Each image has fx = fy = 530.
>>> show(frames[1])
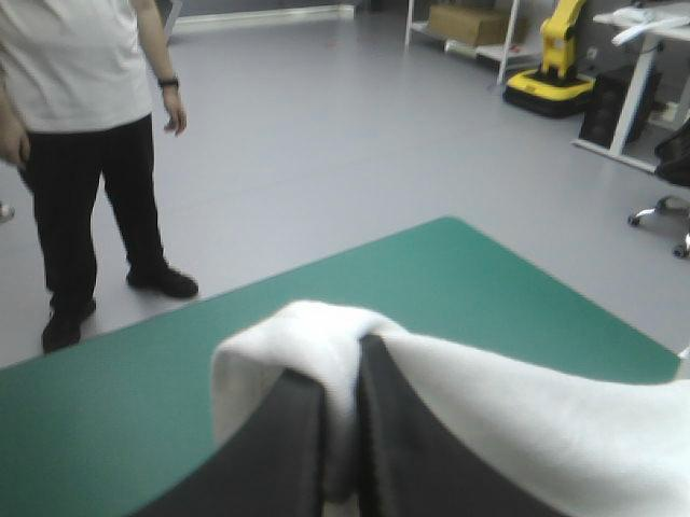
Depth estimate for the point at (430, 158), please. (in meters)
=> 3.10
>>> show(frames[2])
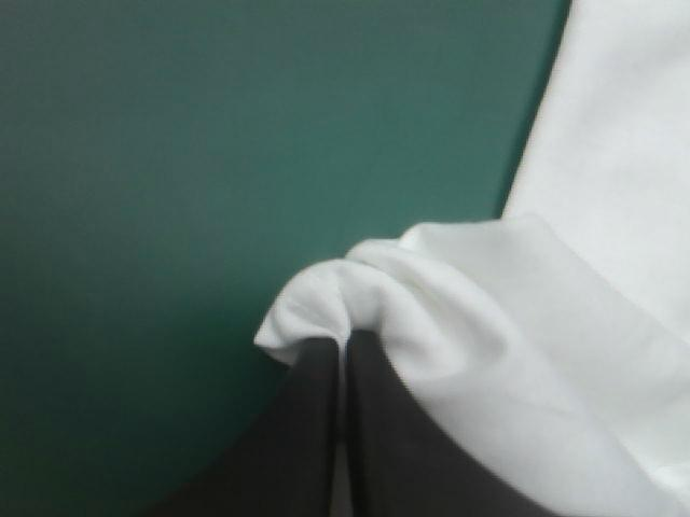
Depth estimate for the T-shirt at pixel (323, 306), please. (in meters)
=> 0.11
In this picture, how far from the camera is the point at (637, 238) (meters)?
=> 0.13
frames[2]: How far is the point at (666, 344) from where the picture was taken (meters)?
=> 0.13
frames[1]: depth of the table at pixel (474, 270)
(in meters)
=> 0.97
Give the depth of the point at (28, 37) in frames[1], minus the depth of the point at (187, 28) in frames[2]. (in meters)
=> 1.22
